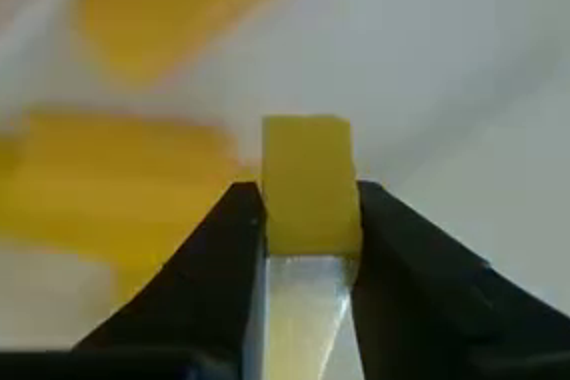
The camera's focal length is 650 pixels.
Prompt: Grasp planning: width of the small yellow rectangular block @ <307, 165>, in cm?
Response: Something like 1.4 cm.

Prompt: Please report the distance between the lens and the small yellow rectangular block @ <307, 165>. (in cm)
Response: I'd say 9.5 cm.

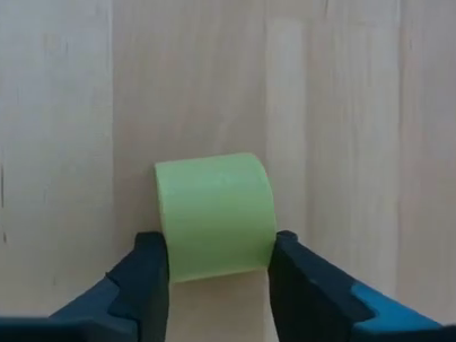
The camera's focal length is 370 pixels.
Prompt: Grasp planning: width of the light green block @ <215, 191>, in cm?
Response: Something like 3.0 cm.

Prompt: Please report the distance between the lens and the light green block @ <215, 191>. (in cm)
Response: I'd say 9.6 cm.

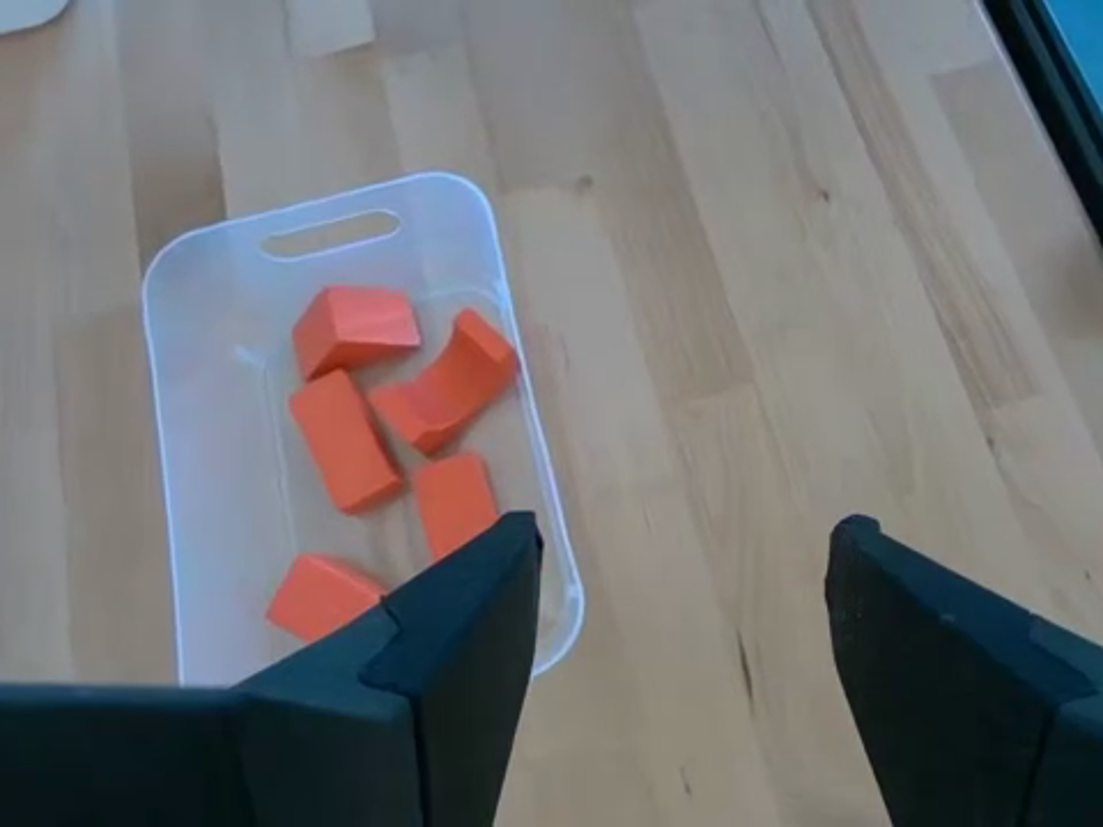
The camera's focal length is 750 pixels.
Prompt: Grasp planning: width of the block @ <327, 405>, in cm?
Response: Something like 3.0 cm.

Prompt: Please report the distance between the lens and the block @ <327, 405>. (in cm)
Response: I'd say 34.0 cm.

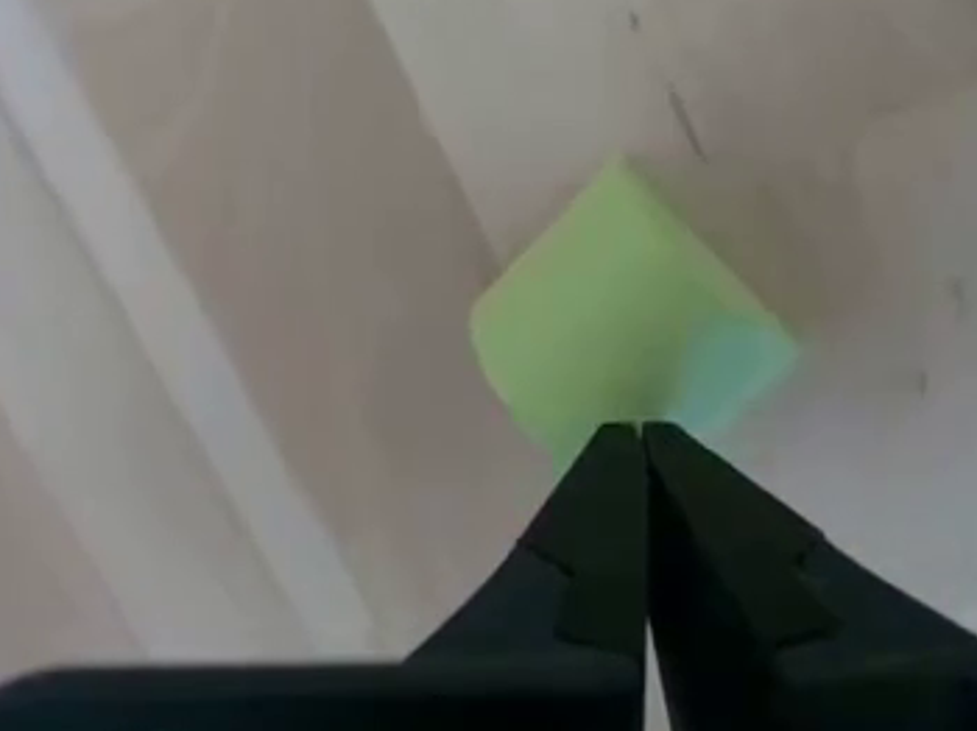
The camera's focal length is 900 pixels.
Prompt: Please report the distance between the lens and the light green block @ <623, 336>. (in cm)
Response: I'd say 11.1 cm.

